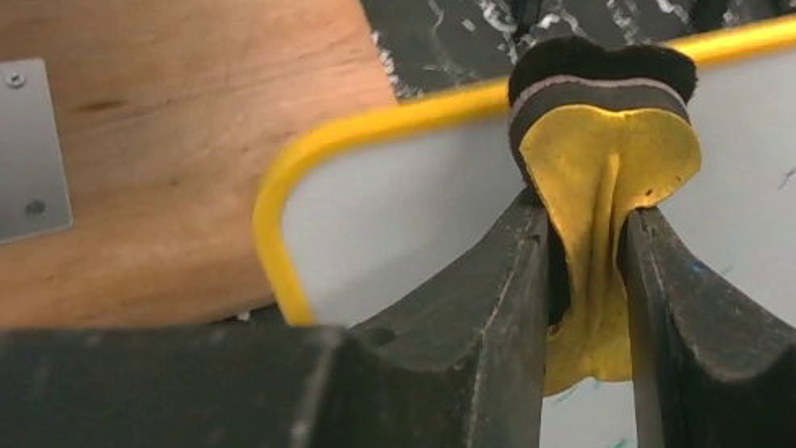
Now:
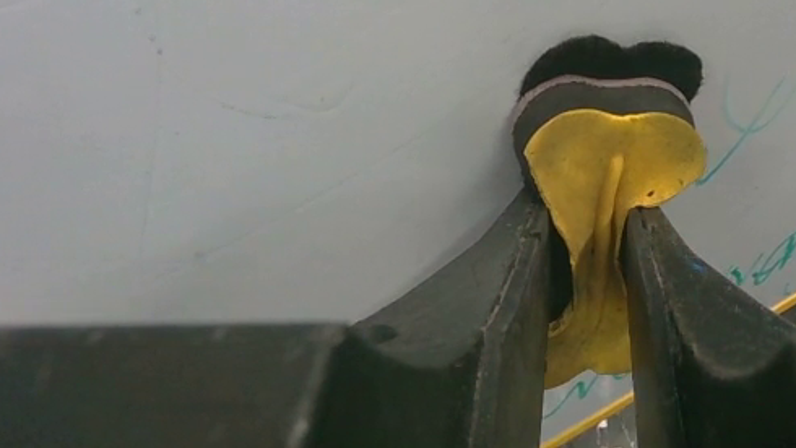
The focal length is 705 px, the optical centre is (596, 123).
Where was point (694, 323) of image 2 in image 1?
on the gripper
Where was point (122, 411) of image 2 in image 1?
on the gripper
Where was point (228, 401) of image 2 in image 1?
on the gripper
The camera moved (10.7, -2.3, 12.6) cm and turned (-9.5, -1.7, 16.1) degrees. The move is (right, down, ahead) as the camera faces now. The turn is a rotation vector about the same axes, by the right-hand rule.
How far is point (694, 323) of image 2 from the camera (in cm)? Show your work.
Same point in image 1: it moves with the camera, so can't triangulate
Depth by eye ≈ 7.9 cm
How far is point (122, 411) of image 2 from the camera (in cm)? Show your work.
Same point in image 1: it moves with the camera, so can't triangulate
Depth by eye ≈ 3.1 cm
